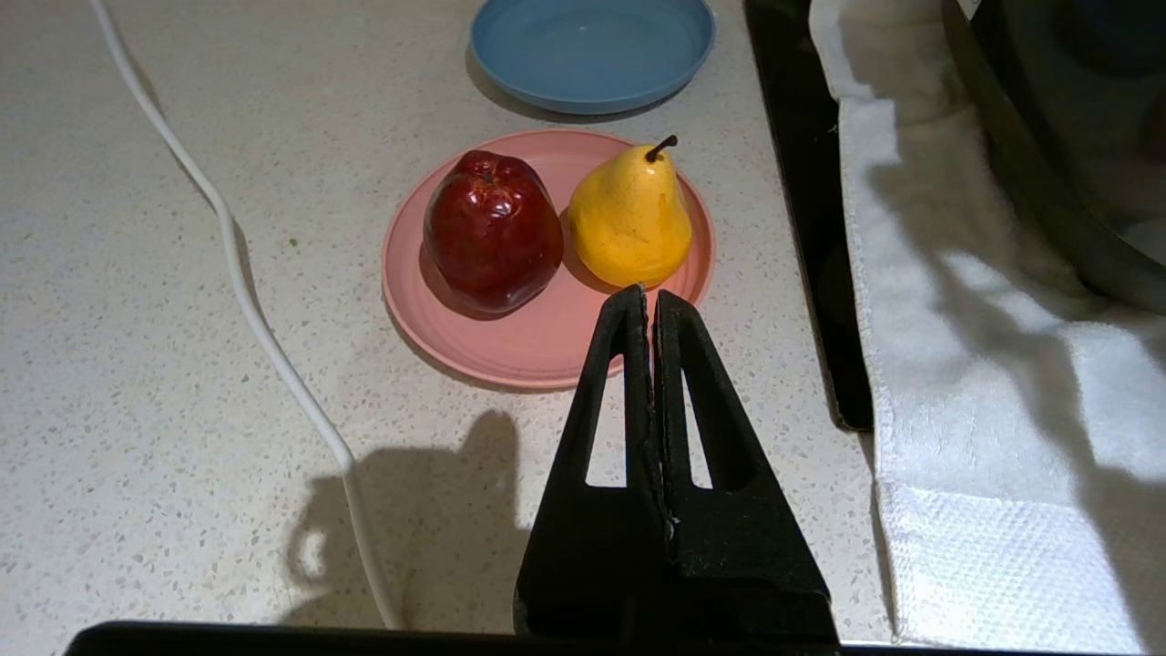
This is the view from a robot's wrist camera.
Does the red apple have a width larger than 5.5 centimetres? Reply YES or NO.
YES.

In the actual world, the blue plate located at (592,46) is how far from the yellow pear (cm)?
Around 26.9 centimetres.

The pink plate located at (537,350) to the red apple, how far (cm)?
About 7.9 centimetres.

